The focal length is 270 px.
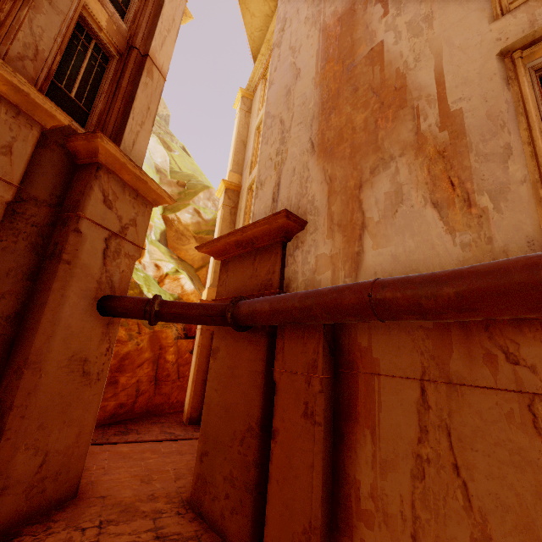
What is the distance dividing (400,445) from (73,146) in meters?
8.32

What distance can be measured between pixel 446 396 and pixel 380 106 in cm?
496

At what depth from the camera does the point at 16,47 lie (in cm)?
508

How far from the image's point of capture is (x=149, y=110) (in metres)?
8.09

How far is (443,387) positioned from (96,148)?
776cm

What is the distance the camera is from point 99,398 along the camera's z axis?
20.6 ft

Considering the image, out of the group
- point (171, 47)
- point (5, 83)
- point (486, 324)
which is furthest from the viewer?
point (171, 47)

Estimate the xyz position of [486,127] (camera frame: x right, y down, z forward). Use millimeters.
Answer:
(2919, -1944, 3670)

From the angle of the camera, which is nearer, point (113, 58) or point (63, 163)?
point (63, 163)

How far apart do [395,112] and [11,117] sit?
6869 mm

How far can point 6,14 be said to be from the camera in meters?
5.06

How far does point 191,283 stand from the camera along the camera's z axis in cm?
1850

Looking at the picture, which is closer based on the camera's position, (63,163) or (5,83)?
(5,83)

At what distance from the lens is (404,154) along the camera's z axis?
4465mm

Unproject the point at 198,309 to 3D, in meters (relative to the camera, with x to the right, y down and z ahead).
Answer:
(-1.63, 0.87, 6.09)

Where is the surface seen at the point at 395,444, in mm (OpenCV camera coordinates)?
(1565, 2169, 3395)

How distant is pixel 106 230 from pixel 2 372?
334 cm

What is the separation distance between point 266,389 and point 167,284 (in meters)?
13.2

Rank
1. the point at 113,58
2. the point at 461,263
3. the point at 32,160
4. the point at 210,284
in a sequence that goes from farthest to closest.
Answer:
the point at 210,284
the point at 113,58
the point at 32,160
the point at 461,263

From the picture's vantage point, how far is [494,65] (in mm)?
3805

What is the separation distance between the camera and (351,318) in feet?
11.1

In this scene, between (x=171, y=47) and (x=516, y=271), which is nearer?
(x=516, y=271)

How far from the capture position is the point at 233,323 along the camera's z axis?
543 cm
